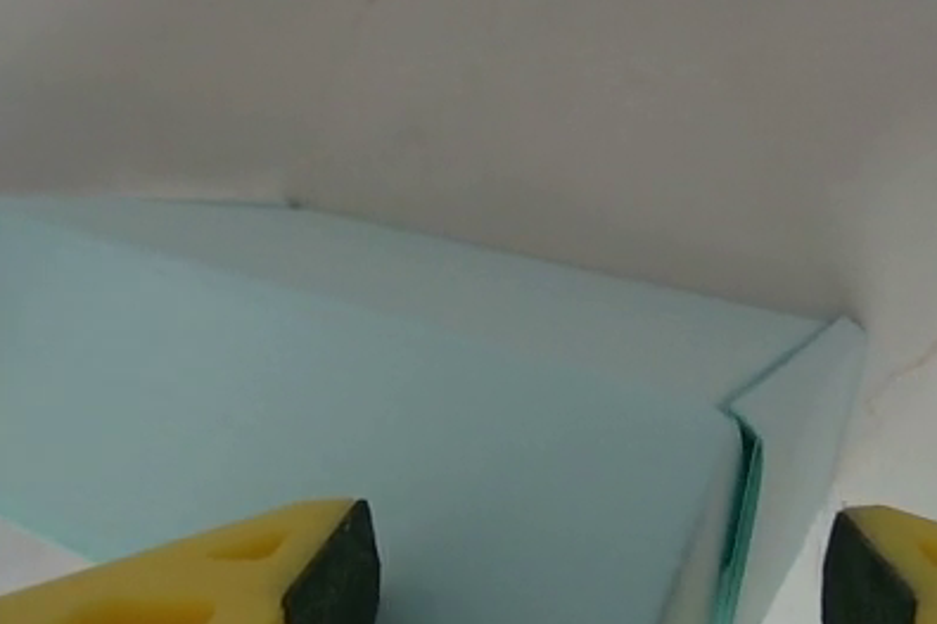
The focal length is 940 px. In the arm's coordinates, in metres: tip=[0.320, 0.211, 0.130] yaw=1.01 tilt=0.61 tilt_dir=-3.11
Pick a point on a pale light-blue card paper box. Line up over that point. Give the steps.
Pale light-blue card paper box: at (587, 454)
Spot straight below the gripper: (624, 532)
Gap right in the image ≈ -0.006 m
Gap up in the image ≈ 0.007 m
Image right, in the arm's axes = (cos(yaw), sin(yaw)) = (cos(1.01), sin(1.01)) = (0.532, 0.847)
Image up, in the arm's axes = (-sin(yaw), cos(yaw)) = (-0.847, 0.532)
Move = gap right * image right + gap up * image up = -0.006 * (0.532, 0.847) + 0.007 * (-0.847, 0.532) = (-0.009, -0.001) m
New position = tip + move = (0.320, 0.211) + (-0.009, -0.001) = (0.311, 0.210) m
Distance to move = sqrt((-0.009)^2 + (-0.001)^2) = 0.009 m
Lined up before moving (within 0.02 m)? 0.009 < 0.02, so yes
